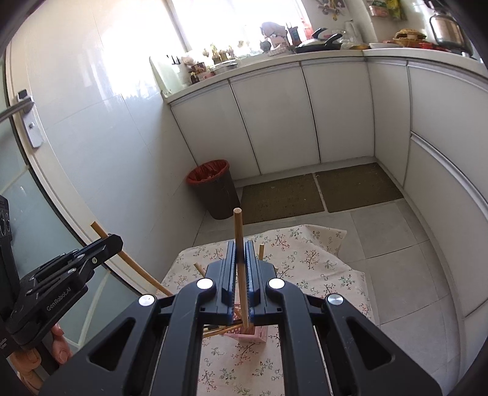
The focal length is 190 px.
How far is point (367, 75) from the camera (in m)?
0.696
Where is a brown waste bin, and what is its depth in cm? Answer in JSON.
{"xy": [210, 180], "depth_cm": 97.2}
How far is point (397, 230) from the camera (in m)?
0.656
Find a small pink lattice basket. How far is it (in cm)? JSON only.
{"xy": [260, 336], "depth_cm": 30.6}
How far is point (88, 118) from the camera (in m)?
0.472
